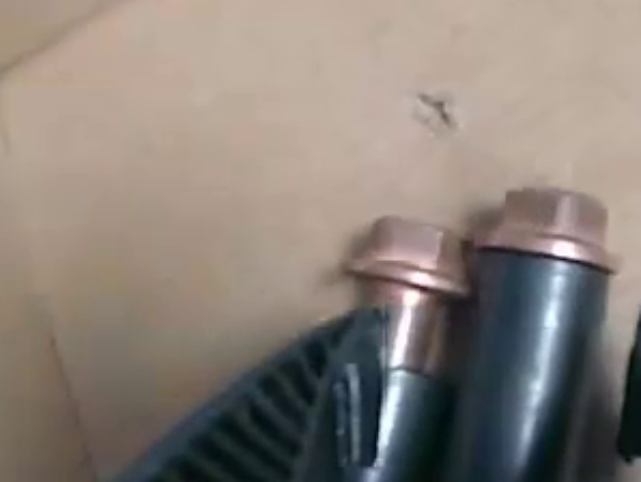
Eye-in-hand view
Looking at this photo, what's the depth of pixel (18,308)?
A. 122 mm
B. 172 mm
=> B
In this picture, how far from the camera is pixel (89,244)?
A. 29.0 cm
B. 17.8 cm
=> B
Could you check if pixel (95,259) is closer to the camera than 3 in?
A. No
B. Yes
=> A
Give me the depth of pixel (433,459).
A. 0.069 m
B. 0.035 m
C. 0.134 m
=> C
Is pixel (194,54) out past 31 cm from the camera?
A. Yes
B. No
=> B
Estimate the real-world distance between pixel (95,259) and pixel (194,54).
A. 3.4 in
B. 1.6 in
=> B
